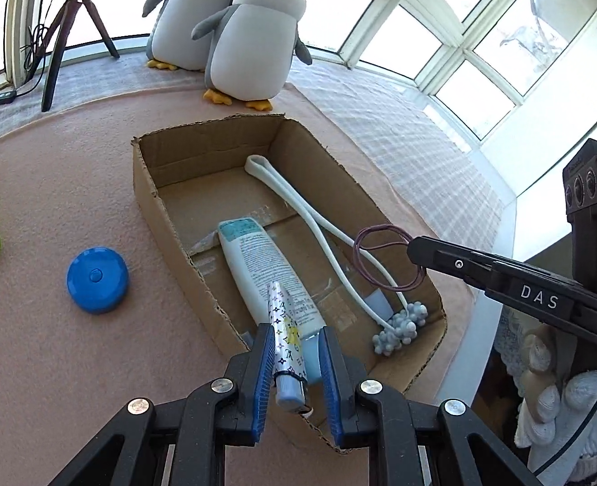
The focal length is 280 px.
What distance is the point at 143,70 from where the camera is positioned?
0.336m

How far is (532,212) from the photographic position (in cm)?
75.3

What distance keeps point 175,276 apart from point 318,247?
0.138m

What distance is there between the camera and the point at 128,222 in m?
0.202

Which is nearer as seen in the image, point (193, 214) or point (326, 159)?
point (193, 214)

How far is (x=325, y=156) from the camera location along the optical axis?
0.265 metres

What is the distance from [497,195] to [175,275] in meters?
1.034

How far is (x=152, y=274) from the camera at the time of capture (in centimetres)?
19.1

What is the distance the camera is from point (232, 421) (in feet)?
0.213

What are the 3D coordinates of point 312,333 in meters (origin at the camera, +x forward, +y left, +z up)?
(0.179, -0.010, -0.060)

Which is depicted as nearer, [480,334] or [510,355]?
[480,334]

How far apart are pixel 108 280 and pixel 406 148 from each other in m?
0.586

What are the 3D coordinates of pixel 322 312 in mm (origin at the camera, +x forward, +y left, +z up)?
(230, -20, -58)

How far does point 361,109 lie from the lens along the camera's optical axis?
57.1 centimetres

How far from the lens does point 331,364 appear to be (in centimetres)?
9.1

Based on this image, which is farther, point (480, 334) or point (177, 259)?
point (480, 334)

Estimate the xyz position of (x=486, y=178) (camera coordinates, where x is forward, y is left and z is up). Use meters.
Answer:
(0.852, -0.706, 0.252)

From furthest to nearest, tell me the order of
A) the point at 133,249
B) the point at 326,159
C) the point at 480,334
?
the point at 480,334, the point at 326,159, the point at 133,249

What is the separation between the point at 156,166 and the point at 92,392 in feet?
0.600

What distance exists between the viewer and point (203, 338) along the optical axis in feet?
0.597

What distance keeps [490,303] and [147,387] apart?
0.496m

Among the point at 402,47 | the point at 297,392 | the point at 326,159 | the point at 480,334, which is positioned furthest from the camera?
the point at 402,47

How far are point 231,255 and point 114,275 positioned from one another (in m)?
0.089
